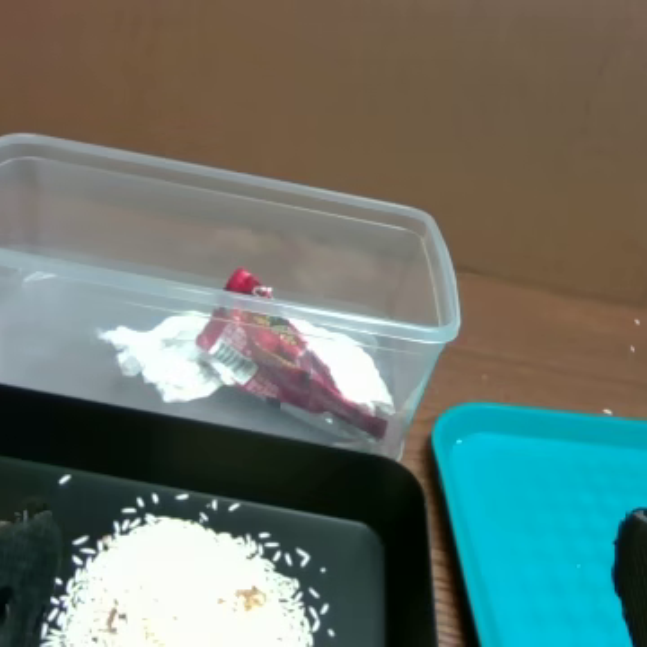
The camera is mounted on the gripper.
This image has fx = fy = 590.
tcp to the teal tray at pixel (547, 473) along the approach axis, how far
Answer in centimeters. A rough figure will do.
22 cm
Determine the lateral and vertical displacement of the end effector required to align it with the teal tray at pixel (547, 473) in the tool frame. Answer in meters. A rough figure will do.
0.13 m right and 0.17 m down
